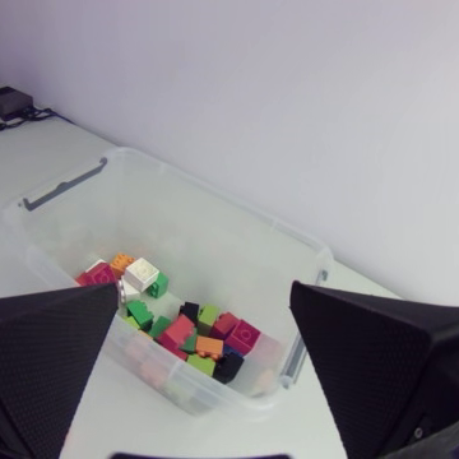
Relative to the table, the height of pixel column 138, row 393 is 0 millimetres.
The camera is 346 millimetres above the table.
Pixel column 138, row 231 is 75 millimetres above the table.
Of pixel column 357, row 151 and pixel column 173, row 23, pixel column 357, row 151 is lower.
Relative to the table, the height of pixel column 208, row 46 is 293 millimetres.
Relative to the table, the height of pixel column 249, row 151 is 120 millimetres.
